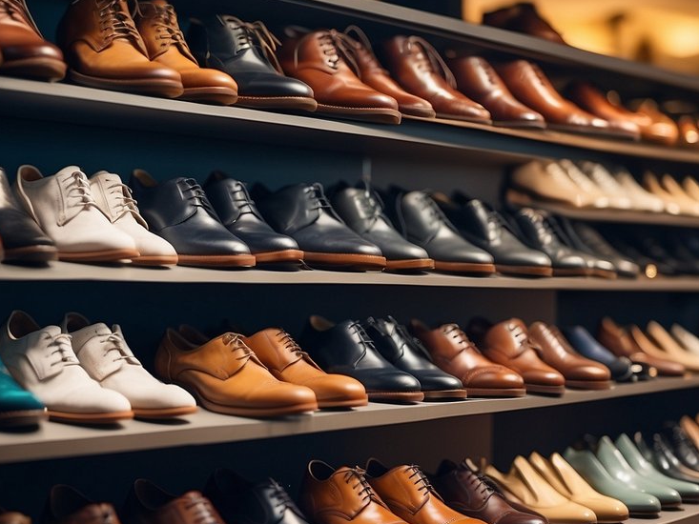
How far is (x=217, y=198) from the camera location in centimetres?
228

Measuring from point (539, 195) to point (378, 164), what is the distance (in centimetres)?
56

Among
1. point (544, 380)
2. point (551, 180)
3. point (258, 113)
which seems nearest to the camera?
point (258, 113)

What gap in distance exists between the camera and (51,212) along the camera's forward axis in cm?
198

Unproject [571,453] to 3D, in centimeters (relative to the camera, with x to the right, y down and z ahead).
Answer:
(63, 54, 285)

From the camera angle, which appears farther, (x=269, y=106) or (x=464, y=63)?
(x=464, y=63)

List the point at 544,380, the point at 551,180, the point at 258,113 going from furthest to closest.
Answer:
the point at 551,180 → the point at 544,380 → the point at 258,113

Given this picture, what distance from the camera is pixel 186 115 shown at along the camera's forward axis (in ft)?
6.87

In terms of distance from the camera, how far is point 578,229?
123 inches

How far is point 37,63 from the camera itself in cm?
182

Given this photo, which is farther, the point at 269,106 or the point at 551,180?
the point at 551,180

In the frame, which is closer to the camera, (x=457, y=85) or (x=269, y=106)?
(x=269, y=106)

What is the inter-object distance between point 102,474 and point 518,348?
1.11 m

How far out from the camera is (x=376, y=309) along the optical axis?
2.85 meters

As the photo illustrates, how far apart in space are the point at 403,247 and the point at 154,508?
2.68 feet

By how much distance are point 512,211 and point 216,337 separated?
1.14 m

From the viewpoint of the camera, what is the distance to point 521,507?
8.03 ft

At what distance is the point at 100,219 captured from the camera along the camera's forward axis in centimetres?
195

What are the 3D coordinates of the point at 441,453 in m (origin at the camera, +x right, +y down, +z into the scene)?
(0.27, 0.56, 2.93)

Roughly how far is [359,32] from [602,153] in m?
1.27

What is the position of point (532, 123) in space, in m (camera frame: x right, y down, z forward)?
(0.49, -0.37, 2.71)

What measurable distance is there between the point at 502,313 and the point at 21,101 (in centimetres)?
168

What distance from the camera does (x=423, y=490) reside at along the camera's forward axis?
7.58 ft
